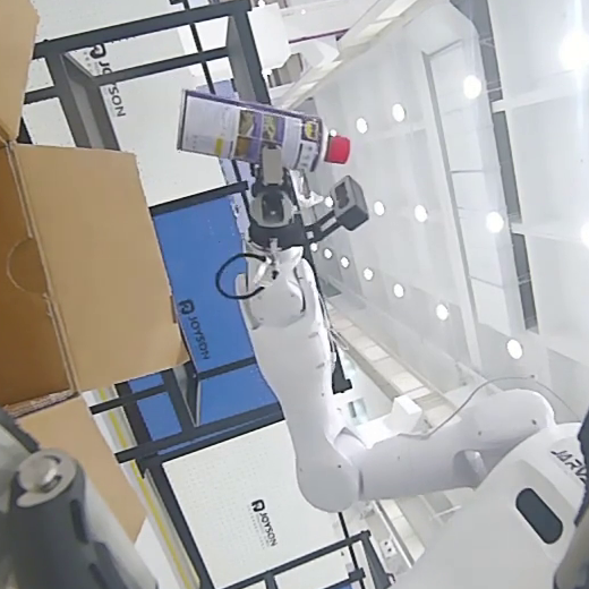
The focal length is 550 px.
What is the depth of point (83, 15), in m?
2.56
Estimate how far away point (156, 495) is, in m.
3.42
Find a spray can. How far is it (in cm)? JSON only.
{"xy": [273, 128], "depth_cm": 61.1}
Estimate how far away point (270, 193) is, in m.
0.65
